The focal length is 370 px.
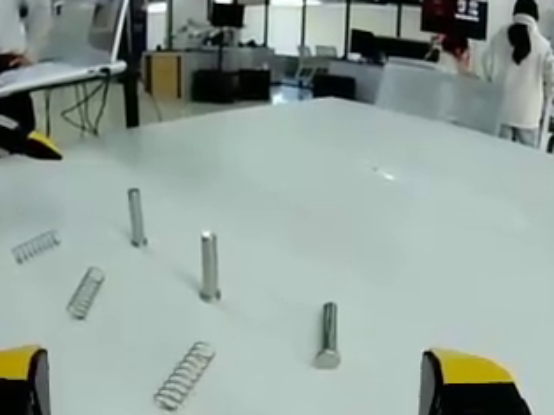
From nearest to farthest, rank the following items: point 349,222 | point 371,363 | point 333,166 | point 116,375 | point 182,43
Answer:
point 116,375
point 371,363
point 349,222
point 333,166
point 182,43

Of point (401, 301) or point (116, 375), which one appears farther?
point (401, 301)

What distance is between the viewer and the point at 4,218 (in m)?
0.369

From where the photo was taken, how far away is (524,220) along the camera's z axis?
47.2 centimetres

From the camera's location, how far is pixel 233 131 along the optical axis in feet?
2.644

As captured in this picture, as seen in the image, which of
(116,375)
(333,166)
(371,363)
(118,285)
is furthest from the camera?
(333,166)

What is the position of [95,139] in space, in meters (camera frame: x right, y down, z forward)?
(-0.377, -0.142, 0.706)

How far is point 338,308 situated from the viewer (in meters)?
0.291

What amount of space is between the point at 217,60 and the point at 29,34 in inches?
151.17

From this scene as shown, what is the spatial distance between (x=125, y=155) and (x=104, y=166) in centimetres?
5.9

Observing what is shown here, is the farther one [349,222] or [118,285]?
[349,222]

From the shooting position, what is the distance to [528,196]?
0.567 meters

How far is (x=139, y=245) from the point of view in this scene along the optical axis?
34.9 centimetres

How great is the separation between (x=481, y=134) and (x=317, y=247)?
2.974 ft

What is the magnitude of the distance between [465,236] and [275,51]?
497.5 cm

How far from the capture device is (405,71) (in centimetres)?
118.1

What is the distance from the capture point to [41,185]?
1.543 ft

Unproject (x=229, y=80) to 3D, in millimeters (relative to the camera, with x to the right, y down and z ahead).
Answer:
(-584, -1644, 4572)

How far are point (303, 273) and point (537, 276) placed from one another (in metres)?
0.271

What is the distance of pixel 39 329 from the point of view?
0.227 meters

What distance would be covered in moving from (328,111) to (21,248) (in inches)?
38.00

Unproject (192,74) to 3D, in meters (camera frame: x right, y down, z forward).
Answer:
(-1.099, -1.785, 4.673)

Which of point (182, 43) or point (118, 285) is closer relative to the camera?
point (118, 285)
